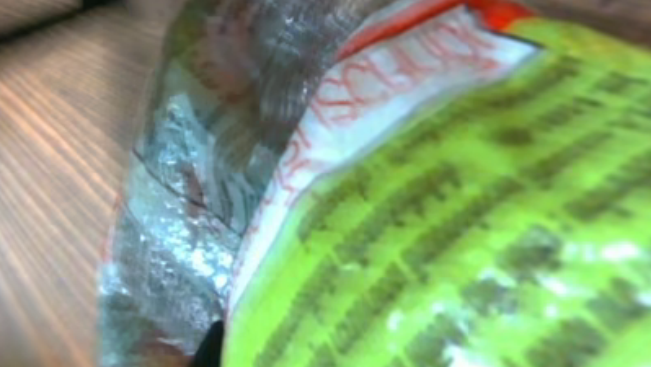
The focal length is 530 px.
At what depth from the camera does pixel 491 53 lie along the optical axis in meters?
0.089

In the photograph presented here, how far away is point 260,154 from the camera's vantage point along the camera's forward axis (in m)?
0.124

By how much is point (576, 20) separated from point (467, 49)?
0.054 ft

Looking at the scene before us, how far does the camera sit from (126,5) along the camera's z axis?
164 mm

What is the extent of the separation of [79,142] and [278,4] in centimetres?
11.9

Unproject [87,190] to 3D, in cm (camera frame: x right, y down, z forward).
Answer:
(-9.1, 0.3, 19.3)

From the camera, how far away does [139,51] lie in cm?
16.2

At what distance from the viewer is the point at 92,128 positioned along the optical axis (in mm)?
185

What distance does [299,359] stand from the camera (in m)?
0.067

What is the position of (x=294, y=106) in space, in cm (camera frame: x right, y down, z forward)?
(-0.7, -1.7, 11.7)

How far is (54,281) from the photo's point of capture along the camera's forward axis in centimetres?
22.0

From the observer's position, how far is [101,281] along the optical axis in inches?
7.37

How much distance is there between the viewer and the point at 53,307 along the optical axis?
22.4cm

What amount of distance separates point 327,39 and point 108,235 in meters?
0.116

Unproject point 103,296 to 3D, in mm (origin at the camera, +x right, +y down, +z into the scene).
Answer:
(-81, 41, 185)

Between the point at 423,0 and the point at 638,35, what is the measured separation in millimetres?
34
